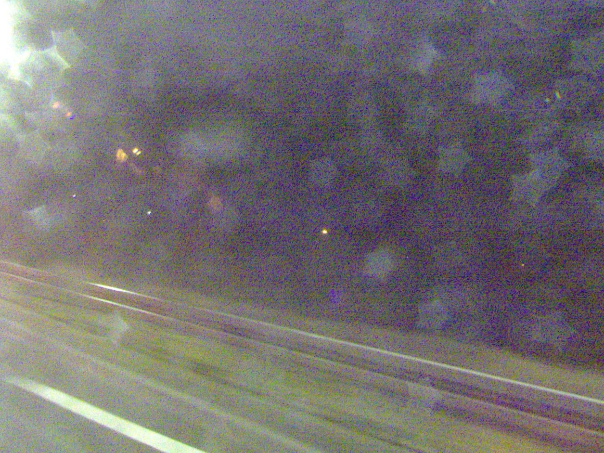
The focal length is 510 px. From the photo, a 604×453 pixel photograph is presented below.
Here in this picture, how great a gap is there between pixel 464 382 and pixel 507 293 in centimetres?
929

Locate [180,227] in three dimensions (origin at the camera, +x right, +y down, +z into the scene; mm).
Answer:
(-5414, 21, 22470)

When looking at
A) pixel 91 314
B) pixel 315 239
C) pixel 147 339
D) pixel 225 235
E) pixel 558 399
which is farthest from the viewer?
pixel 225 235

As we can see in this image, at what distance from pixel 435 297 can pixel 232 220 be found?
9058mm

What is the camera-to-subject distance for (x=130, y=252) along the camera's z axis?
22034mm

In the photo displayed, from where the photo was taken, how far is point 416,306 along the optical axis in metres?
15.5

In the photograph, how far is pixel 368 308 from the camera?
656 inches

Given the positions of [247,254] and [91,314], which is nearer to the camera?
[91,314]

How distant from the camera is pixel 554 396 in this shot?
838 centimetres

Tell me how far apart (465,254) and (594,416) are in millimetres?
8982

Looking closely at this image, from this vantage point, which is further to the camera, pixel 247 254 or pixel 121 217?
pixel 121 217

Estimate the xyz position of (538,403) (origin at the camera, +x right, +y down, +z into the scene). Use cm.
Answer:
(324, 237, 732)

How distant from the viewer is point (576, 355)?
11.7m

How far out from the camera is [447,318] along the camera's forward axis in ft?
49.0

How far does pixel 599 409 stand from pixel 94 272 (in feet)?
61.6

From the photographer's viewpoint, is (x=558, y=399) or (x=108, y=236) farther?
(x=108, y=236)

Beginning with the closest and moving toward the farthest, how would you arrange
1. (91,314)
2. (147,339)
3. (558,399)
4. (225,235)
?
(147,339), (558,399), (91,314), (225,235)

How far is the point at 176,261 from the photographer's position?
21.2m

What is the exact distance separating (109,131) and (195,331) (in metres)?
6.37

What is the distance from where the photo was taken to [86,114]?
10.4 metres

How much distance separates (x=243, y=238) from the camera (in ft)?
68.8

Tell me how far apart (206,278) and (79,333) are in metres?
12.7

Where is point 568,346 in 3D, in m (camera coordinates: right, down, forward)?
(6.13, 2.69, 12.43)
